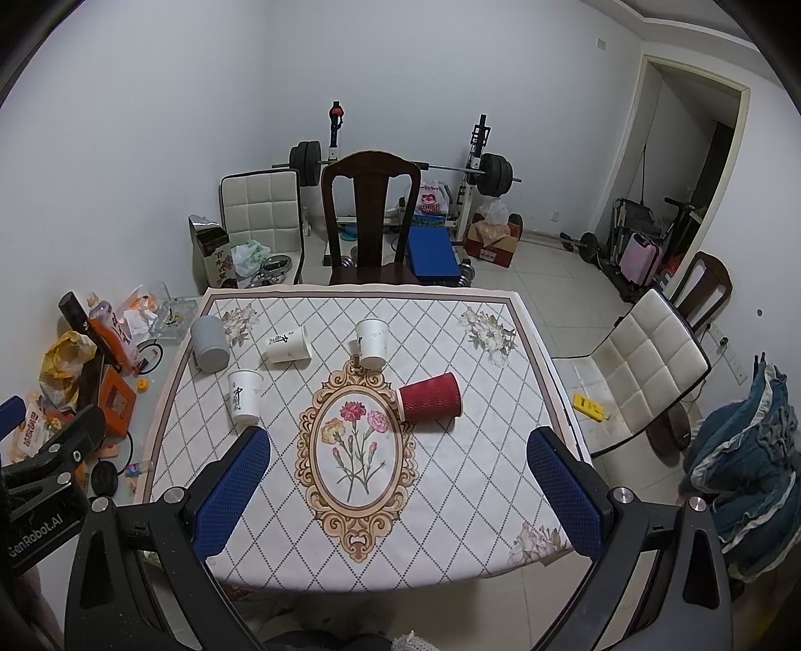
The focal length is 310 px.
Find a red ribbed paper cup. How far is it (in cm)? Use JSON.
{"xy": [435, 398], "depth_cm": 53.2}
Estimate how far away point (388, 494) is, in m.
0.476
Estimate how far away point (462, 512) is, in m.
0.460
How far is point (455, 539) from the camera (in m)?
0.428
